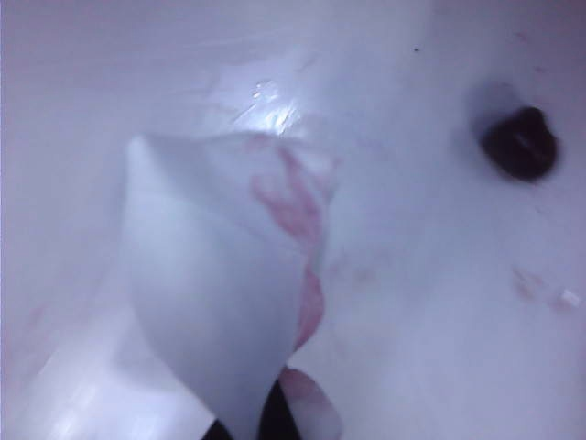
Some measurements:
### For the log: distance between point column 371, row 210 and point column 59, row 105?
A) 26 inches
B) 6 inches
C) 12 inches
B

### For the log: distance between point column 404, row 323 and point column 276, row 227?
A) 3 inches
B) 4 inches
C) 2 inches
A

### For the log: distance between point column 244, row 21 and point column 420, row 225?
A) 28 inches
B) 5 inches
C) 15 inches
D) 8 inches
B

